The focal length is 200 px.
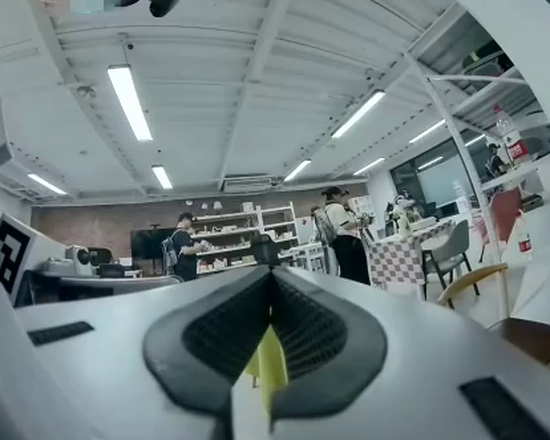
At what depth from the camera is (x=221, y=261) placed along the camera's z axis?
4962mm

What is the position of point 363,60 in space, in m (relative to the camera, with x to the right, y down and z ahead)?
(1.153, -1.941, 1.877)

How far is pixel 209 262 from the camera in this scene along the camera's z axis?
489.7cm

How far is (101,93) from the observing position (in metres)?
1.593

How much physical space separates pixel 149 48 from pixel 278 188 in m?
4.516

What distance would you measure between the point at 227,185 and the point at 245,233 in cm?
133.2

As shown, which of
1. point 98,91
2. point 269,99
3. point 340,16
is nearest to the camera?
point 340,16

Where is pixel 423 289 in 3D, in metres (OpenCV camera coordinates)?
(1.357, 0.705, 1.655)

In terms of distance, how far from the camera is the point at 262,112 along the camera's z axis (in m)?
2.724

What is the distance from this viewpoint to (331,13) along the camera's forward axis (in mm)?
1226

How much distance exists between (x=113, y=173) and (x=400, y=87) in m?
5.905

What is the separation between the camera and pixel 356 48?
5.509ft

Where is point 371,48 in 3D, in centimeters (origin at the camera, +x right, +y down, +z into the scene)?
(119.5, -197.1, 168.5)

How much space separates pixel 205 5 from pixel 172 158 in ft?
9.940

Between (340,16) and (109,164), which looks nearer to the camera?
(340,16)

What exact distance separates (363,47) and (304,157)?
9.510 ft

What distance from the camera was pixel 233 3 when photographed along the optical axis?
3.358 ft

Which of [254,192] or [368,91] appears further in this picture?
[254,192]

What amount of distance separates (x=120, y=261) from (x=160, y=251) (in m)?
1.082

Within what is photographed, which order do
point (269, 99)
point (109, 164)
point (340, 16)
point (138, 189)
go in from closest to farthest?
point (340, 16) < point (269, 99) < point (109, 164) < point (138, 189)

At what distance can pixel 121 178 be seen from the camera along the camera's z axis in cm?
394.2

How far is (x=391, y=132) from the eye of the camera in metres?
4.111

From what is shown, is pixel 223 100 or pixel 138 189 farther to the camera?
pixel 138 189
